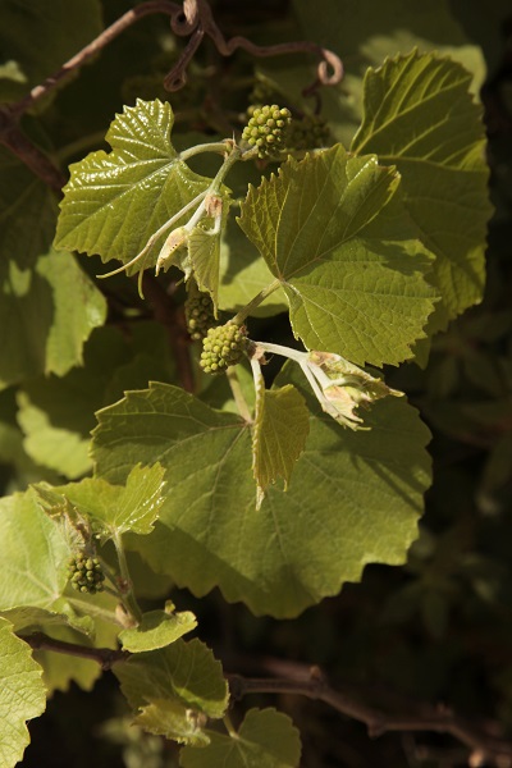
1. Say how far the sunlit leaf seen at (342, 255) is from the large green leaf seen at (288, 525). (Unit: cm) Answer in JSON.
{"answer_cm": 10.5}
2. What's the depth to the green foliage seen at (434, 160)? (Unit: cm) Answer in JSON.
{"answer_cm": 51.1}
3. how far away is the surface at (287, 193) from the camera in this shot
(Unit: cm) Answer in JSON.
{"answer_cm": 44.8}
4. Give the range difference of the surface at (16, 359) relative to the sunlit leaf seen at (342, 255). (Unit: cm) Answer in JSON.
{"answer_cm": 9.9}
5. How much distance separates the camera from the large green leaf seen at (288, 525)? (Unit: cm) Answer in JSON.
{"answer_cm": 51.2}
